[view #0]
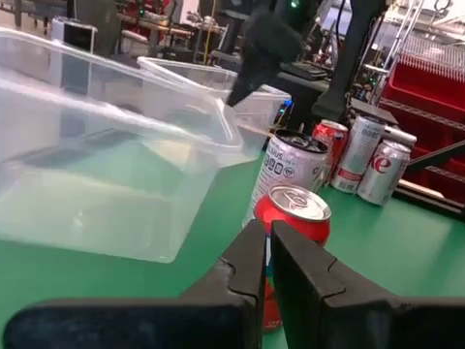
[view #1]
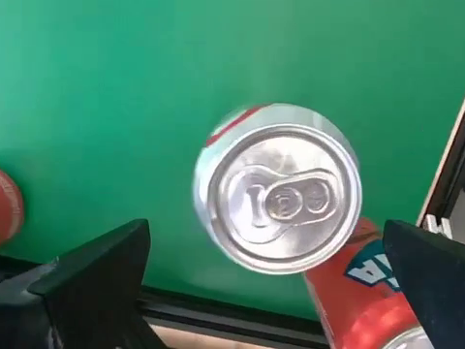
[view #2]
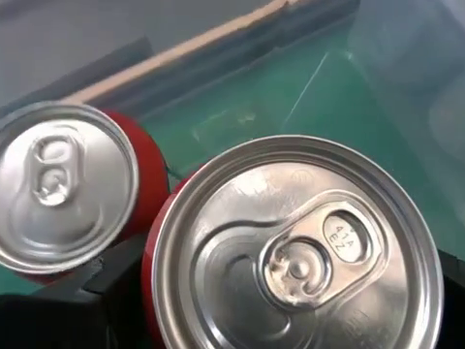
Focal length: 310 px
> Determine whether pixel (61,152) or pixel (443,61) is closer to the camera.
pixel (61,152)
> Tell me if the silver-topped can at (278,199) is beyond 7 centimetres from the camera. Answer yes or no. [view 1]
yes
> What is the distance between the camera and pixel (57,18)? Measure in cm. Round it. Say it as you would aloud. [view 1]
twenty-one centimetres
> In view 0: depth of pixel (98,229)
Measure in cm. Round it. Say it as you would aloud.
twenty-nine centimetres
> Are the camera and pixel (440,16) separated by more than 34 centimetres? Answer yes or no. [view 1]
no
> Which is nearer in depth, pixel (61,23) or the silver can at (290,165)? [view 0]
the silver can at (290,165)
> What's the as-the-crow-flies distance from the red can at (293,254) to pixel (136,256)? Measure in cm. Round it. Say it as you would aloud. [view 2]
four centimetres
